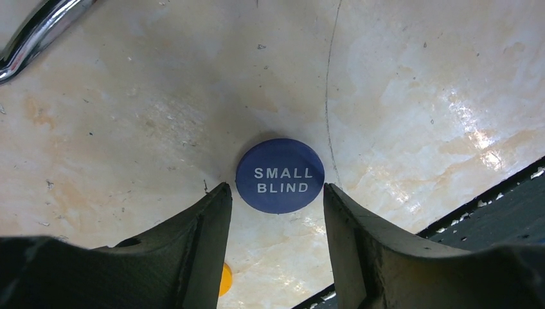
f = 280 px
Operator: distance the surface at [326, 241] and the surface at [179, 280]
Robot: 12.8 cm
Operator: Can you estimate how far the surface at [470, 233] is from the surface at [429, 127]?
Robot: 9.5 cm
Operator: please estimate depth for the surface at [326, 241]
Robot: 18.3 cm
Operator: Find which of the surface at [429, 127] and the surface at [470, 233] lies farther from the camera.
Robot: The surface at [470, 233]
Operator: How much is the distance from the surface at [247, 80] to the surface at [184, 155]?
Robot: 5.1 cm
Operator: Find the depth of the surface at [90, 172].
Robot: 14.2 cm
